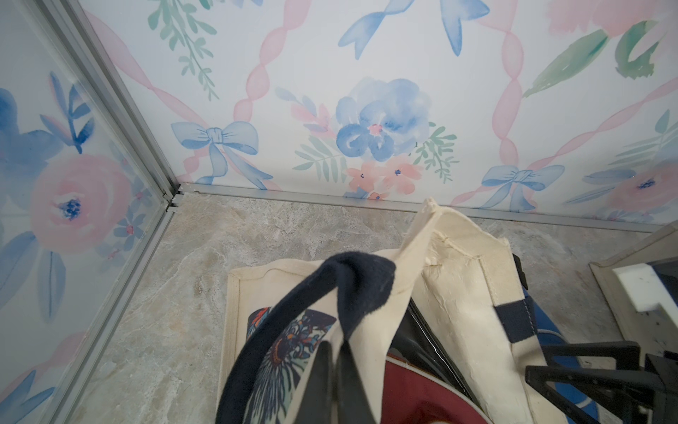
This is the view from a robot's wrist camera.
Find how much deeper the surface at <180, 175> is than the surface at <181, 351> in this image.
The surface at <180, 175> is farther by 16.7 centimetres.

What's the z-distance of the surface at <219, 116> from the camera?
About 37.5 centimetres.

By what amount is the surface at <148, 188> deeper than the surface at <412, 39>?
by 14.4 centimetres

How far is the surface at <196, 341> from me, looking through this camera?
I'd say 30.9 centimetres.

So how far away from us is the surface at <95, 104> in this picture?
That's 32.6 centimetres.

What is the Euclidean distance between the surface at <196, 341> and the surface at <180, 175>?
About 30.4 centimetres.

